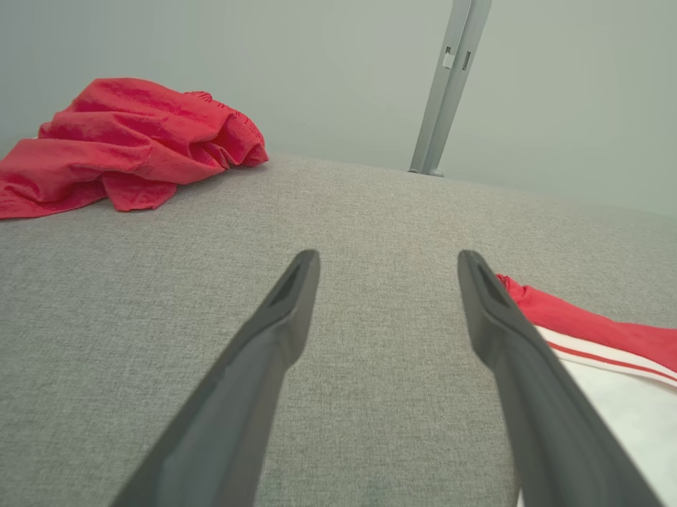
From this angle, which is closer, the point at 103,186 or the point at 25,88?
the point at 103,186

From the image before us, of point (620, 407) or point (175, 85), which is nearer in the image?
point (620, 407)

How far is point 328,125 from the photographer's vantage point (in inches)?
29.09

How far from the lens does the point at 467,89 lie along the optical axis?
2.278ft

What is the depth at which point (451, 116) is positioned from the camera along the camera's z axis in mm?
730

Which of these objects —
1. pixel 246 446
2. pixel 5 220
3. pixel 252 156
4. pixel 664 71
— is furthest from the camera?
pixel 664 71

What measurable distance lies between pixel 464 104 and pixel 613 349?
2.104 feet

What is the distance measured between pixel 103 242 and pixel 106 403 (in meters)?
0.13

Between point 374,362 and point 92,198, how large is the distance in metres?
0.27

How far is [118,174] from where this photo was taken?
296mm

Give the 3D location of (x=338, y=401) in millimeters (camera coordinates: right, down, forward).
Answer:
(1, 83, 197)

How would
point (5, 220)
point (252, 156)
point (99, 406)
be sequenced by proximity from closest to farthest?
point (99, 406) → point (5, 220) → point (252, 156)

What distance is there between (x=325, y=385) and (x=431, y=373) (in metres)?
0.07

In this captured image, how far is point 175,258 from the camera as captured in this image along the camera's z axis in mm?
263

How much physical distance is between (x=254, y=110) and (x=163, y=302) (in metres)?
0.59

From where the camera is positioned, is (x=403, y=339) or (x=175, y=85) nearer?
(x=403, y=339)

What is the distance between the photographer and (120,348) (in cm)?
20.7

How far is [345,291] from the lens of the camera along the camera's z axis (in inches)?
10.11

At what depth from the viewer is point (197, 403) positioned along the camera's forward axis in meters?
0.06

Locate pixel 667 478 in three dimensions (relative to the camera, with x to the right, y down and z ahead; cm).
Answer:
(18.0, 12.6, 16.5)

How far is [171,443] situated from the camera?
0.06 m

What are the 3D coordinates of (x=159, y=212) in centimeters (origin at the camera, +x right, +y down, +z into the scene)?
(-15.0, -3.5, 30.4)

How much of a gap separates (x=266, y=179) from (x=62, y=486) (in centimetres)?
28.8
